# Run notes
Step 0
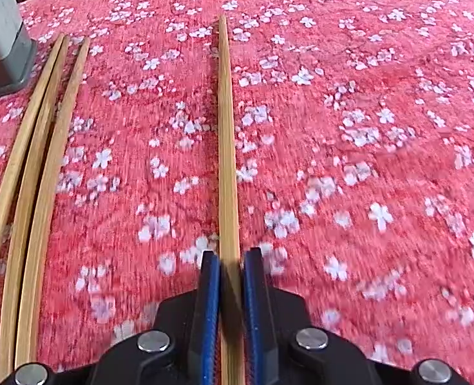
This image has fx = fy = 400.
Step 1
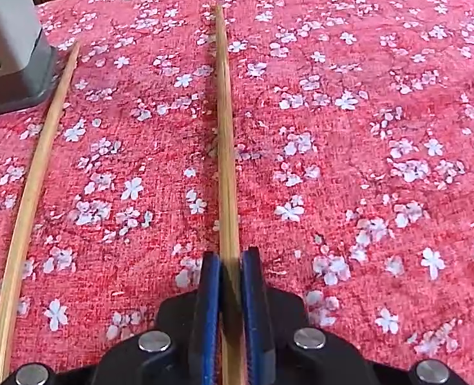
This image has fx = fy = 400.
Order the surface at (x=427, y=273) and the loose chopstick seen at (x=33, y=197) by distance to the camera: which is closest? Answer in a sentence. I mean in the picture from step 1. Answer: Comparing the surface at (x=427, y=273) with the loose chopstick seen at (x=33, y=197), the nearer to the camera is the surface at (x=427, y=273).
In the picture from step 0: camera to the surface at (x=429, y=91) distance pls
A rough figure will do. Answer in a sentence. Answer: The surface at (x=429, y=91) sits 7 inches from the camera.
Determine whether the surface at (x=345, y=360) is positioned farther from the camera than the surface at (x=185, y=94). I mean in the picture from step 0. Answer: No.
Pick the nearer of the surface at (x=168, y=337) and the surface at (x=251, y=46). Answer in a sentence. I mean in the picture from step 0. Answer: In the comparison between the surface at (x=168, y=337) and the surface at (x=251, y=46), the closer to the camera is the surface at (x=168, y=337).
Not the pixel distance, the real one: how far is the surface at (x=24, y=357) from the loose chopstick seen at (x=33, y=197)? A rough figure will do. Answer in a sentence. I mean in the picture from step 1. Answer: In the real scene, the surface at (x=24, y=357) and the loose chopstick seen at (x=33, y=197) are separated by 3 inches, point to point.
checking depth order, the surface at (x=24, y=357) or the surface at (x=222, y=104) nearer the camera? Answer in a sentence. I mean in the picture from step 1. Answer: The nearer to the camera, of the surface at (x=24, y=357) and the surface at (x=222, y=104), is the surface at (x=24, y=357).
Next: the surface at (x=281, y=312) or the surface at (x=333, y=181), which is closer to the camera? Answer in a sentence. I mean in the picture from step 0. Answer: Out of the surface at (x=281, y=312) and the surface at (x=333, y=181), closest to the camera is the surface at (x=281, y=312).
